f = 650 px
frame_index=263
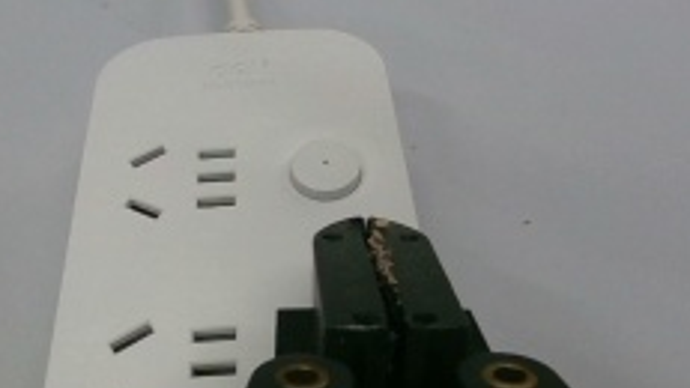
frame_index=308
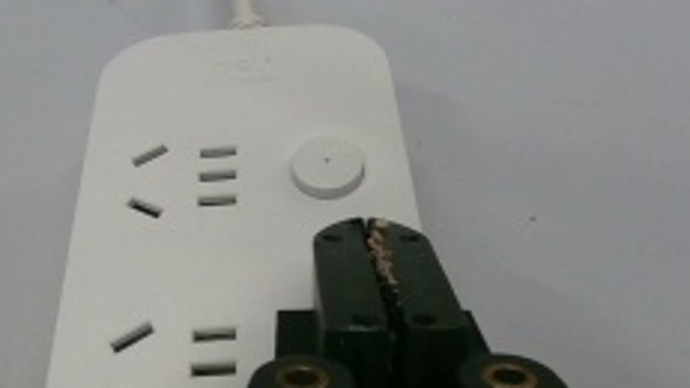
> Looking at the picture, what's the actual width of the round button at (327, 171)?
1.5 centimeters
